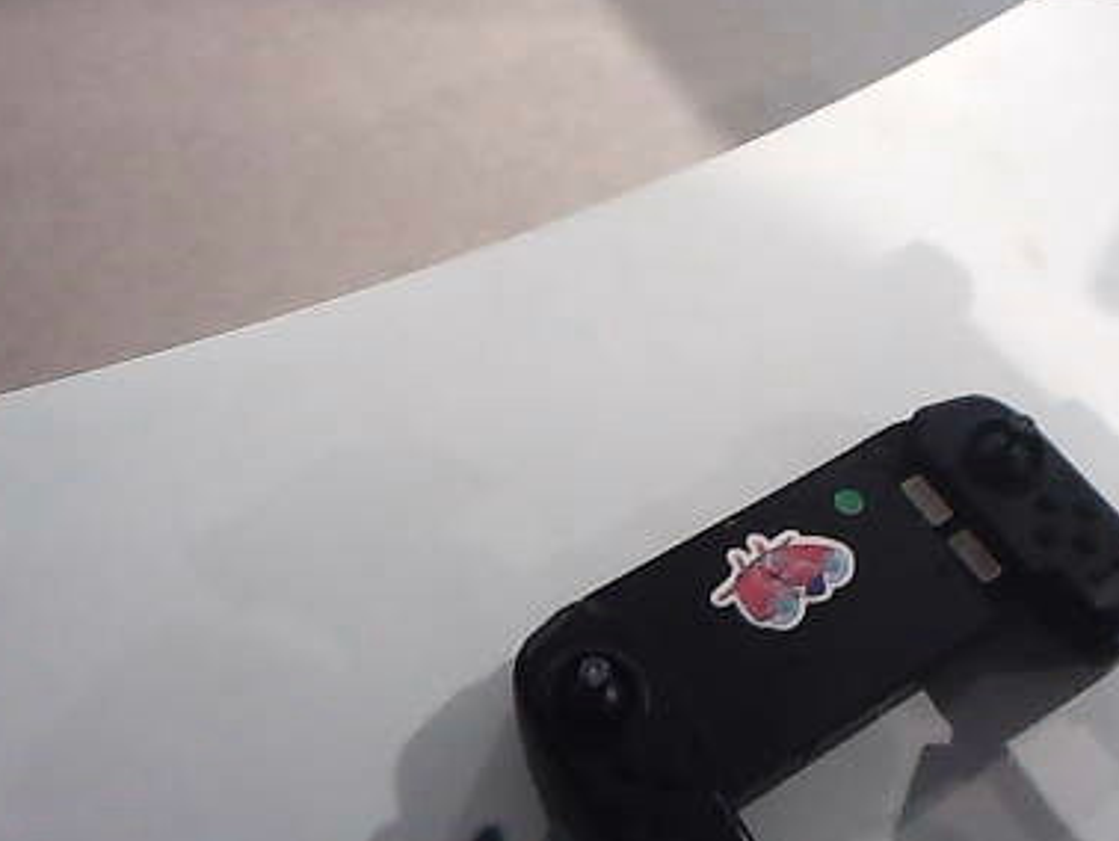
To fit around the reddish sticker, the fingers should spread 38 mm.
